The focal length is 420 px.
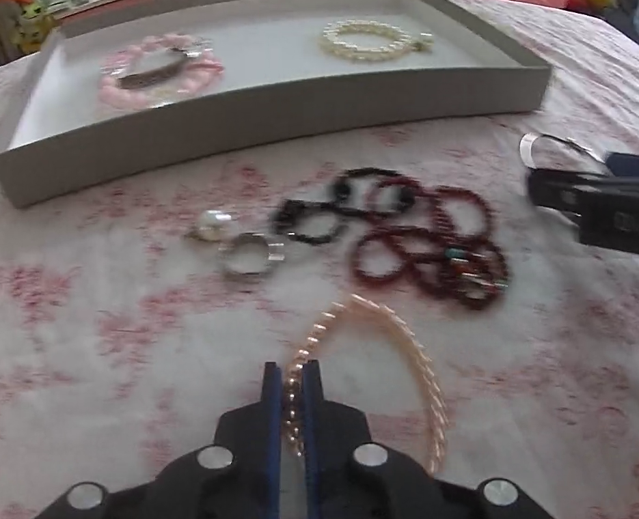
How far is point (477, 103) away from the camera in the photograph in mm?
222

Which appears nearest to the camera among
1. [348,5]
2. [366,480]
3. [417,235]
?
[366,480]

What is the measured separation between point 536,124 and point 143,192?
0.770ft

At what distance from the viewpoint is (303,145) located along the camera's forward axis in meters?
0.20

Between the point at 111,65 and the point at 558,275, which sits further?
the point at 111,65

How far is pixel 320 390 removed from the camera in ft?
0.34

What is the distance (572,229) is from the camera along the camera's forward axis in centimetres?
17.7

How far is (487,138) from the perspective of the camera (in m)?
0.22

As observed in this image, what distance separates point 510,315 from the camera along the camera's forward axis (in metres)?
0.15

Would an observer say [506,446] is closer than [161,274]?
Yes

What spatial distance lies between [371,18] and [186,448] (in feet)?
1.19

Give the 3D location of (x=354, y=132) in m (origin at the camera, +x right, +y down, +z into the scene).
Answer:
(0.019, -0.066, 0.212)

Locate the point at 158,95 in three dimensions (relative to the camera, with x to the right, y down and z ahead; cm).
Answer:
(-9.0, -9.5, 21.5)

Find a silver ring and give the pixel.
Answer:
(247, 259)

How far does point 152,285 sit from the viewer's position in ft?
0.49

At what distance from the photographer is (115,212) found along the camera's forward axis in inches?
6.76

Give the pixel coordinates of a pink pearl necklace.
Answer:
(412,358)

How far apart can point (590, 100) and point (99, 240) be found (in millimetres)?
355

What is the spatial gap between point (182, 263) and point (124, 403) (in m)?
0.06
